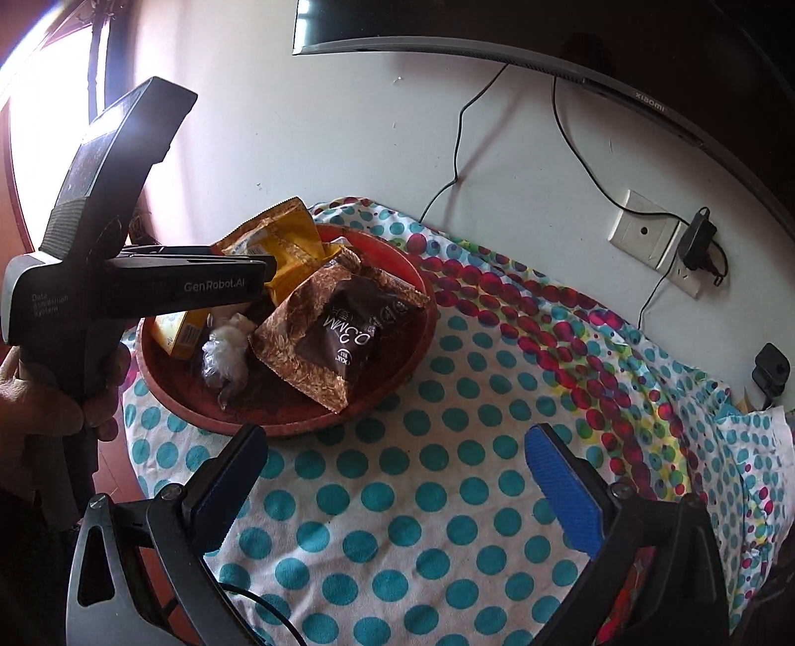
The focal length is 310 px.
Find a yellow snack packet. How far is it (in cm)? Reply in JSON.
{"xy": [282, 232], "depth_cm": 31.2}
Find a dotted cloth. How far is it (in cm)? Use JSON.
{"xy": [407, 523], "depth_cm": 19.3}
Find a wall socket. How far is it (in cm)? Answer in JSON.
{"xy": [650, 241], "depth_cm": 29.4}
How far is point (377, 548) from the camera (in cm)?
17.7
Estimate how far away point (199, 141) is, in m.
0.667
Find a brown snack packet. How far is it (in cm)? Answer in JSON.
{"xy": [318, 339], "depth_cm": 23.3}
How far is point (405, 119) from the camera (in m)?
0.392
